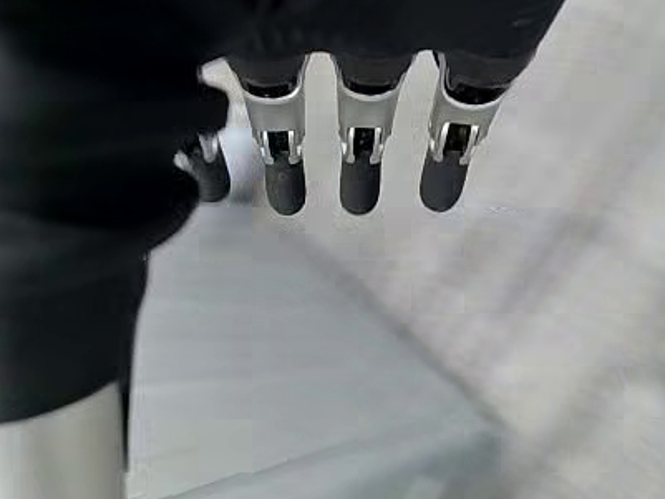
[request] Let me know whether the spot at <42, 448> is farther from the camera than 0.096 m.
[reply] no
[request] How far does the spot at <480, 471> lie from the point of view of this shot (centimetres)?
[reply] 57.8 cm
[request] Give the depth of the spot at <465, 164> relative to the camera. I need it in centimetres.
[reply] 19.0 cm
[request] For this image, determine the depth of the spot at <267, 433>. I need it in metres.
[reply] 0.346 m
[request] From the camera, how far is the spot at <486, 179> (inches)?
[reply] 24.5 in
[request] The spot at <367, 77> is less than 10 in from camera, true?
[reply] yes
